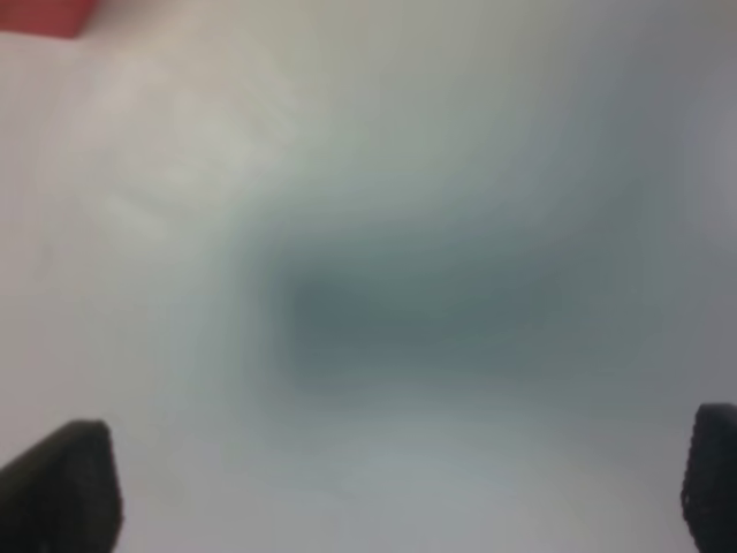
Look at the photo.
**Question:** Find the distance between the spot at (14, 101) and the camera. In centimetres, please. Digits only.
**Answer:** 17.5

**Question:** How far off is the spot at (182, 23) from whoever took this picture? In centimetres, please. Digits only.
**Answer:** 17.1

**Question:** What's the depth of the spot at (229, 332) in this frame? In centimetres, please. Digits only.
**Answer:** 19.0

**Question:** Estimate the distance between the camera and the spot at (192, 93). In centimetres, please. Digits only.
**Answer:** 17.5

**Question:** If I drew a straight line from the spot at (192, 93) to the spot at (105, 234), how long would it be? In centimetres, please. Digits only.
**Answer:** 4.3

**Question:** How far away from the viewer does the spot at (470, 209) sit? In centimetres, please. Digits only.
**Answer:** 18.3

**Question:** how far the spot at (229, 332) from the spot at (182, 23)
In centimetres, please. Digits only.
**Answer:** 7.9

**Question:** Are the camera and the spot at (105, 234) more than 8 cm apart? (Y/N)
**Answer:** Y.

